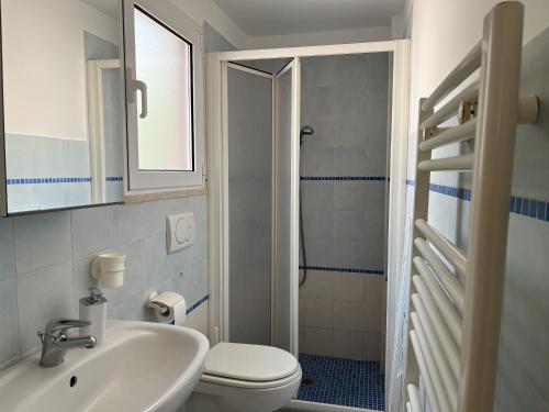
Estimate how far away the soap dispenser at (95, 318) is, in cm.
127.6
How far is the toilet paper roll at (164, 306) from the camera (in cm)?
175.5
